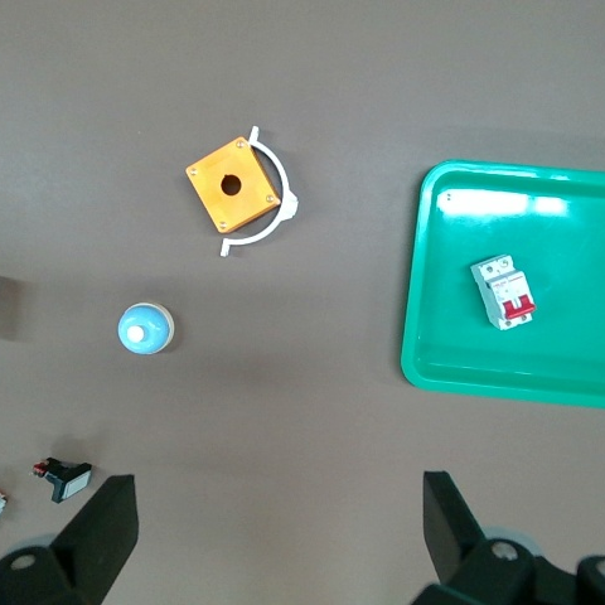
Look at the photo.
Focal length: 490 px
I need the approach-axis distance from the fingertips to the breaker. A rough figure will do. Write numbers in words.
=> thirty-five centimetres
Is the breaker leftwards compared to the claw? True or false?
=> false
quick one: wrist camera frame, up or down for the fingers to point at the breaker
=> up
